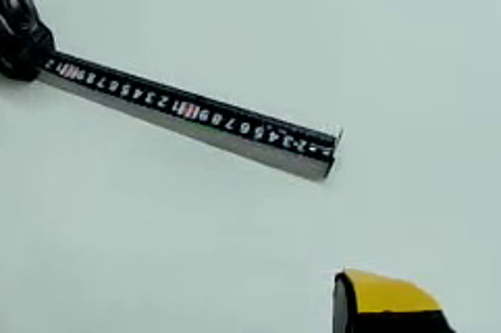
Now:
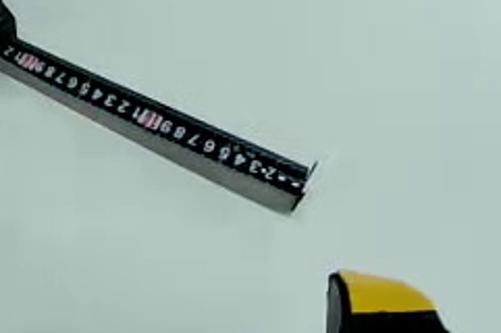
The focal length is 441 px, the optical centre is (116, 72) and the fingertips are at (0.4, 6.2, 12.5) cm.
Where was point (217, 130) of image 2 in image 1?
[249, 112]
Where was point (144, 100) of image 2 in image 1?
[181, 94]
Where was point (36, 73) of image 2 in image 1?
[78, 81]
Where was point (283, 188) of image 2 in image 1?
[315, 157]
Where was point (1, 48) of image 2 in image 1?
[42, 62]
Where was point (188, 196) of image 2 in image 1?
[225, 177]
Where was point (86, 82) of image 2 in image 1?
[126, 83]
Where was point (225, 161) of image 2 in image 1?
[260, 139]
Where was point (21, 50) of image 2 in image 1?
[62, 62]
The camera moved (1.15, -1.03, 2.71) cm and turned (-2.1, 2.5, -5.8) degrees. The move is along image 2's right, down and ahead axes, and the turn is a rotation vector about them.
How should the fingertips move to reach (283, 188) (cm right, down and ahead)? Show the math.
Match in image 1: (315, 157)
Lens distortion: large, but it mostly cancels out here
Without the rotation = (315, 157) rotated by (2.1, -2.5, 5.8) degrees = (283, 157)
Parallax in y = 157 - 188 = -31 px
Pixels from centre = 157 - 72 = 85 px
Depth = (focal length · move down - pixels from centre · move ahead) / parallax = (441 · (-1.03) - 85 · 2.71) / (-31) = (-454.23 - 230.35) / (-31) = -684.58 / (-31) = 22.1 cm
Right of the camera ≈ 9.1 cm
Down from the camera ≈ 6.3 cm
From the fingertips = (right, down, depth) - fingertips = (9.1, 6.3, 22.1) - (0.4, 6.2, 12.5) = (8.7, 0.1, 9.6) cm
Between the fingers? no
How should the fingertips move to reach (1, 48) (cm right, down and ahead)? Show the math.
Match in image 1: (42, 62)
Lens distortion: too large to triangulate
Depth ≈ 31.4 cm
Right of the camera ≈ -8.4 cm
Down from the camera ≈ -1.7 cm
From the fingertips = (right, down, depth) - fingertips = (-8.4, -1.7, 31.4) - (0.4, 6.2, 12.5) = (-8.8, -7.9, 18.9) cm
Between the fingers? no
